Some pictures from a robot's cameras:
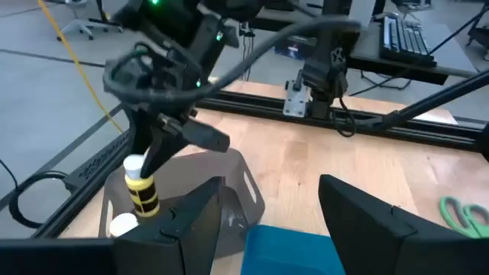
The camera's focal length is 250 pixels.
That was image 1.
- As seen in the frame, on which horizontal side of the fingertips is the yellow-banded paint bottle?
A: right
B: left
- B
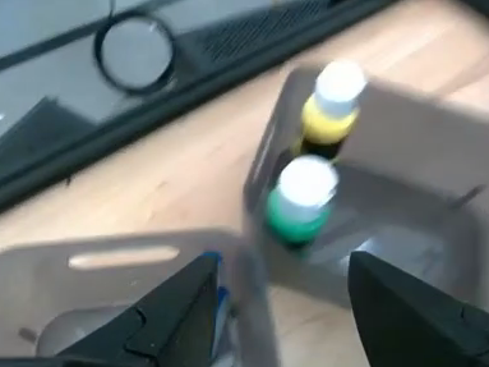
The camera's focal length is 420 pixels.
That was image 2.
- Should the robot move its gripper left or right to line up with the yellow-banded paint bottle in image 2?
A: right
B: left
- A
